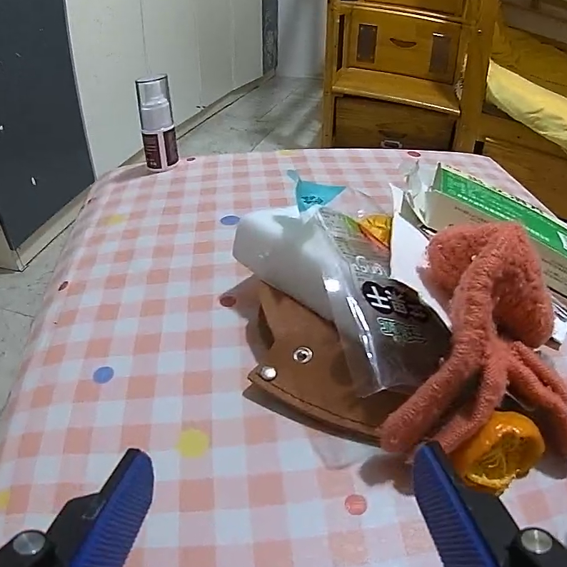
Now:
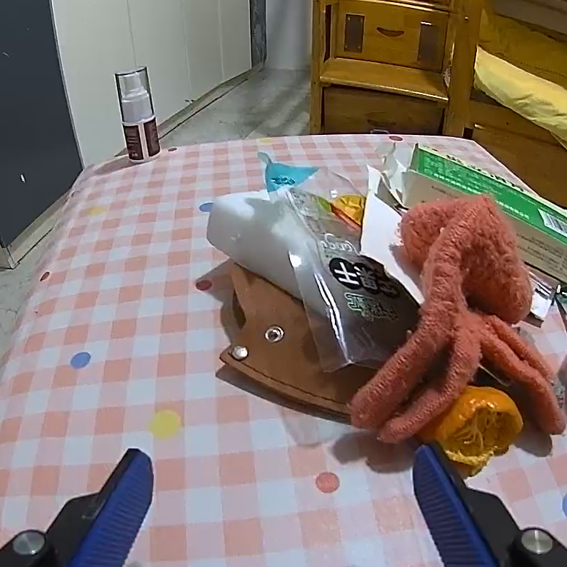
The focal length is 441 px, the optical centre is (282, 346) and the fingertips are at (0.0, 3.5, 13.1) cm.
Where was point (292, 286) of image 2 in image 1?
[323, 308]
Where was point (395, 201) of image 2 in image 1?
[419, 222]
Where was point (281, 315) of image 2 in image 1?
[310, 336]
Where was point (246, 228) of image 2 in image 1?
[275, 246]
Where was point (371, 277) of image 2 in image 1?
[401, 301]
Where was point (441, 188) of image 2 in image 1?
[464, 209]
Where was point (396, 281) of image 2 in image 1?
[426, 306]
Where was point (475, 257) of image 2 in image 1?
[505, 285]
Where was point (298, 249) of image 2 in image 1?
[331, 271]
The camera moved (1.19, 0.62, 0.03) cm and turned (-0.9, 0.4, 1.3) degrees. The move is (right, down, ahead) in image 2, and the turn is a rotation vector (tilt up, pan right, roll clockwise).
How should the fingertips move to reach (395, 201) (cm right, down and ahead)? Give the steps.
Match in image 1: (419, 222)
Lens distortion: too large to triangulate
Depth: about 25.3 cm
Right of the camera: about 6.9 cm
Down from the camera: about -8.8 cm
Offset = (right, down, depth) - fingertips = (6.9, -8.8, 25.3) - (0.0, 3.5, 13.1) = (6.9, -12.3, 12.2) cm
Between the fingers? no
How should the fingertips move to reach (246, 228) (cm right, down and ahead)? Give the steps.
Match in image 1: (275, 246)
Lens distortion: small
With the camera's turn undone = (275, 246) rotated by (0.9, -0.4, -1.3) degrees = (270, 239)
Shift in x = 270 - 246 = 24 px
Pixels from centre = 270 - 282 = -12 px
Depth = (focal length * move right - pixels from centre * move ahead) / shift = (441 * 1.19 - (-12) * 0.03) / 24 = (524.79 - (-0.36)) / 24 = 525.15 / 24 = 21.9 cm
Right of the camera = (x - centre x) * depth / focal length = (246 - 282) * 21.9 / 441 = -1.8 cm
Down from the camera = (y - centre y) * depth / focal length = (228 - 346) * 21.9 / 441 = -5.9 cm
Offset = (right, down, depth) - fingertips = (-1.8, -5.9, 21.9) - (0.0, 3.5, 13.1) = (-1.8, -9.4, 8.8) cm
Between the fingers? no
